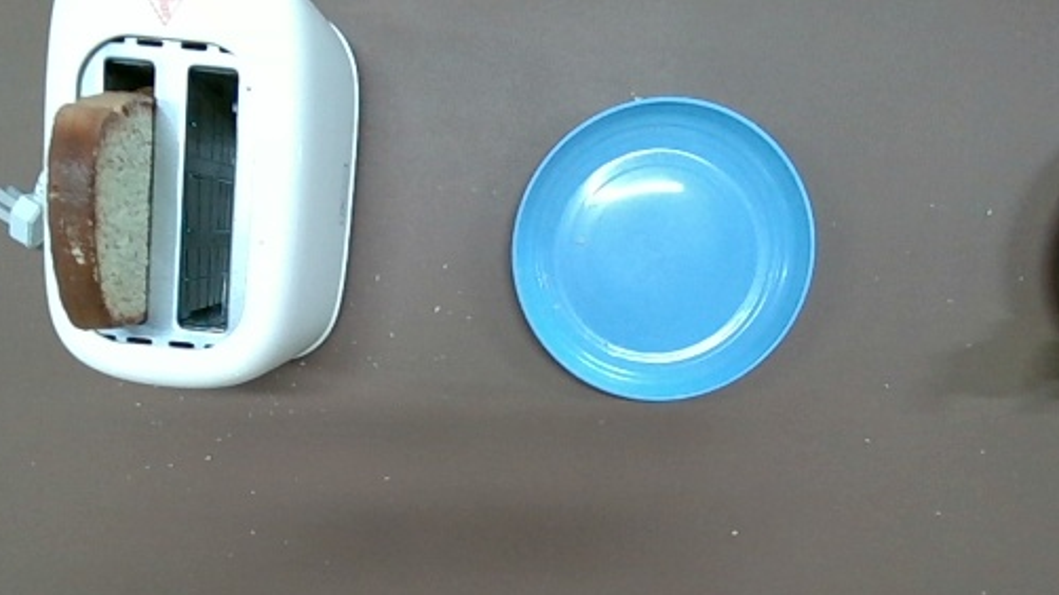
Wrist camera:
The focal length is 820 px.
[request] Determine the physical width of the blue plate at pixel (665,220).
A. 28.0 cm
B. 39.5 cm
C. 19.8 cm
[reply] C
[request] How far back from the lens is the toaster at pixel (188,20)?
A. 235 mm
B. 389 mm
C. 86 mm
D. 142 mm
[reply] B
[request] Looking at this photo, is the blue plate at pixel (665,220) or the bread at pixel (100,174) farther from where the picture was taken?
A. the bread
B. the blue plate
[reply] B
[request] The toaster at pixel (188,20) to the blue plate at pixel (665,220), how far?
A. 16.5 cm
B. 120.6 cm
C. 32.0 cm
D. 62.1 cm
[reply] C
